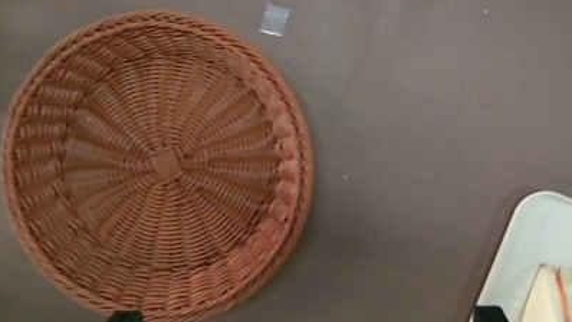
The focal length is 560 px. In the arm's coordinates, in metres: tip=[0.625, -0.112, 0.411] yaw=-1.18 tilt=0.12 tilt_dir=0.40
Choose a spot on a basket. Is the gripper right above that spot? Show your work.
Basket: pixel (157, 166)
Spot straight below the gripper: (333, 145)
Gap right in the picture ≈ -0.177 m
Gap up in the picture ≈ -0.017 m
Picture right, in the arm's axes = (cos(yaw), sin(yaw)) = (cos(-1.18), sin(-1.18)) = (0.381, -0.925)
Picture up, in the arm's axes = (-sin(yaw), cos(yaw)) = (0.925, 0.381)
Move = gap right × picture right + gap up × picture up = -0.177 × (0.381, -0.925) + (-0.017) × (0.925, 0.381) = (-0.083, 0.157) m
Goal = tip + move = (0.625, -0.112) + (-0.083, 0.157) = (0.542, 0.045) m
Length of the move = √((-0.083)² + 0.157²) = 0.178 m
Lined up (within 0.02 m)? 0.178 ≥ 0.02, so no
